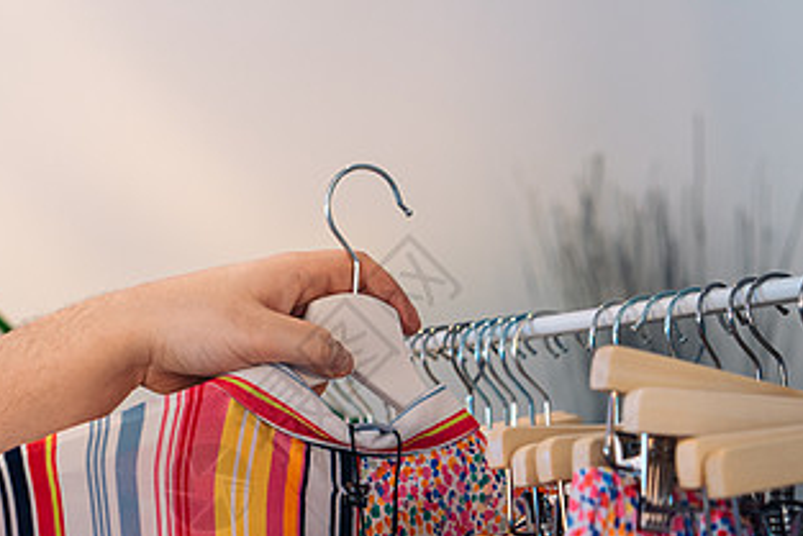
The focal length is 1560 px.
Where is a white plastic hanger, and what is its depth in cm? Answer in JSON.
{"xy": [368, 321], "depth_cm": 76.2}
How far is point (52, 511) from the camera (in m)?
0.681
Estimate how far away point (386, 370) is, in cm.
76.3
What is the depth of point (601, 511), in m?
0.616
